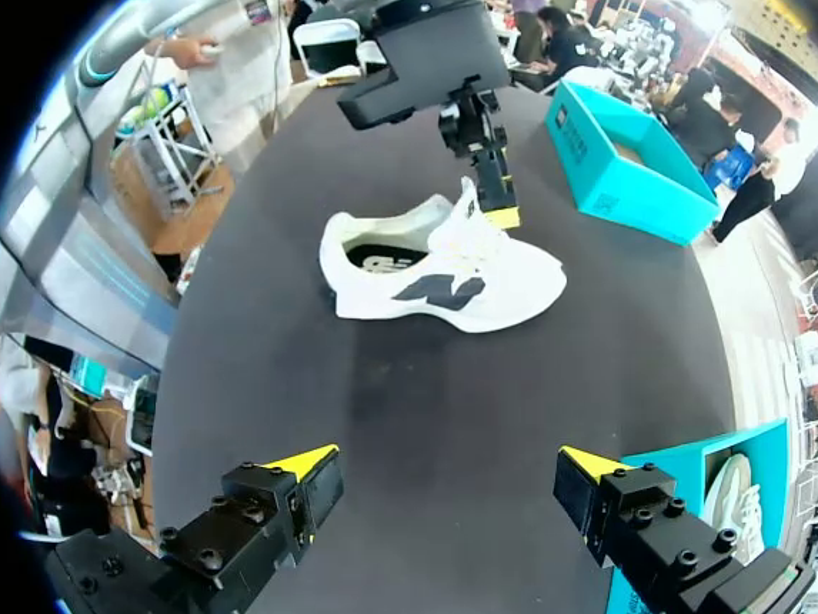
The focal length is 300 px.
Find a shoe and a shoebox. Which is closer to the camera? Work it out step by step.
Shoe: at (437, 259), depth: about 27.8 cm
Shoebox: at (631, 176), depth: about 36.4 cm
Comparison: 27.8 < 36.4
Closer to the camera: shoe
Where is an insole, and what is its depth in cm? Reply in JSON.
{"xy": [377, 259], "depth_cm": 33.5}
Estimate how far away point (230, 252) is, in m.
0.363
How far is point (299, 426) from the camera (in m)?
0.299
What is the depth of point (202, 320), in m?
0.321
